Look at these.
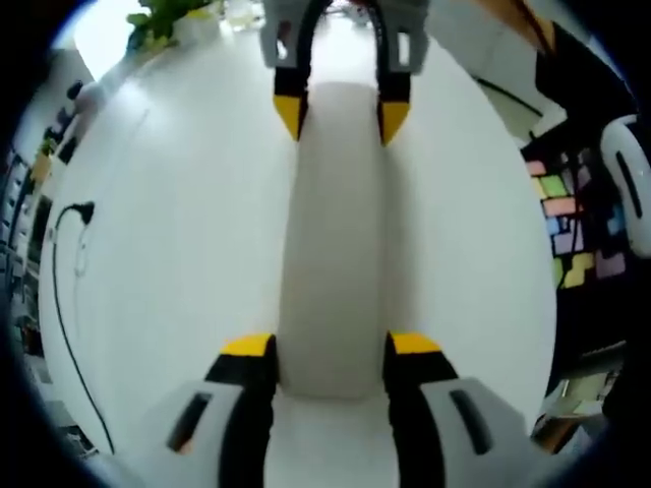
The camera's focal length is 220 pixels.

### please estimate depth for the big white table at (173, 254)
approximately 5.3 inches

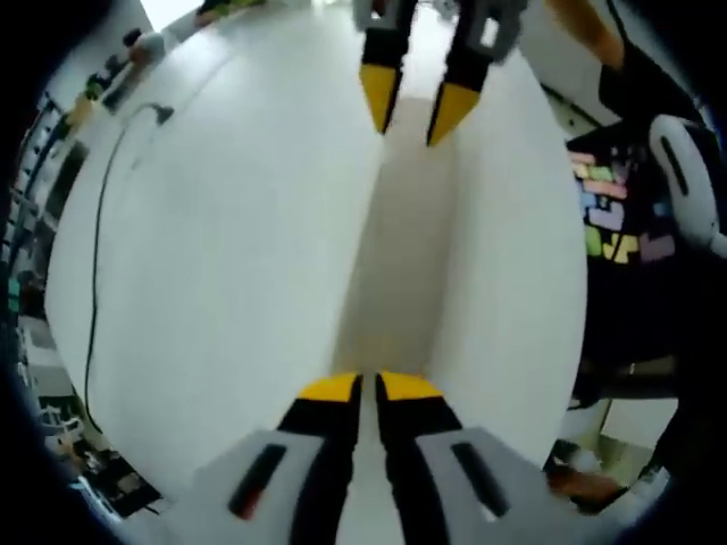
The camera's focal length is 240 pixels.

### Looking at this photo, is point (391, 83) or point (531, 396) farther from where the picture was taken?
point (531, 396)

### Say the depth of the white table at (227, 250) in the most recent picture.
approximately 6.5 inches

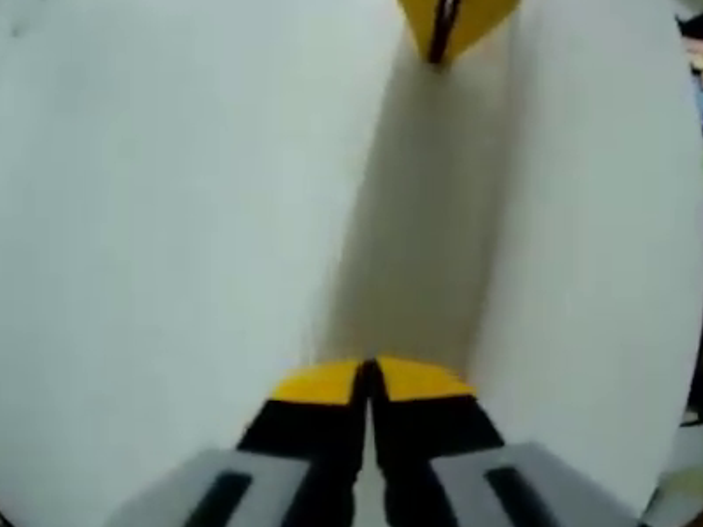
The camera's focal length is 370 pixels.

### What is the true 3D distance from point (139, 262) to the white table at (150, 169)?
approximately 1.9 inches

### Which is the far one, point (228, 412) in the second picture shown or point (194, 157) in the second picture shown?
point (194, 157) in the second picture shown

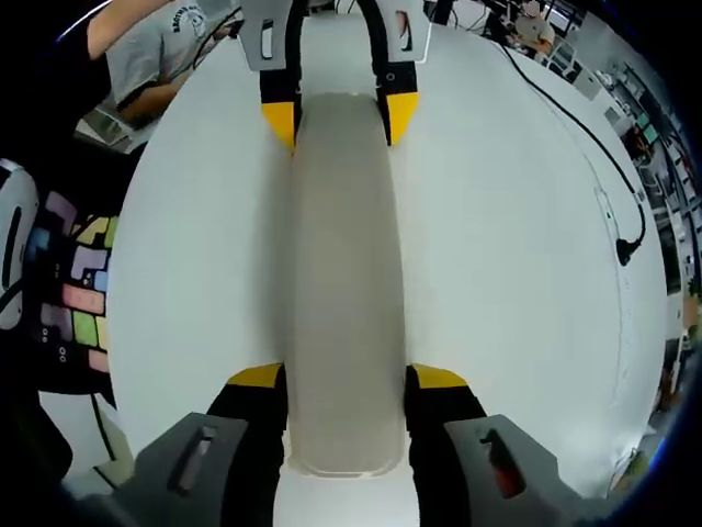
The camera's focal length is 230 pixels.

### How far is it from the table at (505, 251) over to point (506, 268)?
approximately 0.5 inches

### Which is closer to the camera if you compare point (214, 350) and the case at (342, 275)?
the case at (342, 275)

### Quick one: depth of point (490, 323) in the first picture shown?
approximately 4.6 inches

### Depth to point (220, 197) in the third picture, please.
approximately 6.4 inches

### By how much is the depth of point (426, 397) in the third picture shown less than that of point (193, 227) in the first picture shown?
2.1 inches

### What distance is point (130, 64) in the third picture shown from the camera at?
approximately 6.8 inches

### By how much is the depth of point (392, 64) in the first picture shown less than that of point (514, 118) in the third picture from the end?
4.3 inches

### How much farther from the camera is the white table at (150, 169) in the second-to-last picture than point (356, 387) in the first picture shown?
3.2 inches

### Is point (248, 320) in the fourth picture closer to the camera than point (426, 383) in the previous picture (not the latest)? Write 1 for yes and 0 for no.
0

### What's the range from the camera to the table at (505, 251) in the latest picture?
approximately 5.4 inches

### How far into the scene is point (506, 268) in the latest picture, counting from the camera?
approximately 5.3 inches

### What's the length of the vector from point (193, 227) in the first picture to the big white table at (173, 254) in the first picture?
approximately 1.1 inches

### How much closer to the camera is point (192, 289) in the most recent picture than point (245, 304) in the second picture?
1.0 inches

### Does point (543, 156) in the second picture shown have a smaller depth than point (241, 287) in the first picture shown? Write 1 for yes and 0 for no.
0

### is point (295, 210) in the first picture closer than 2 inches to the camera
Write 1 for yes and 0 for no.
0

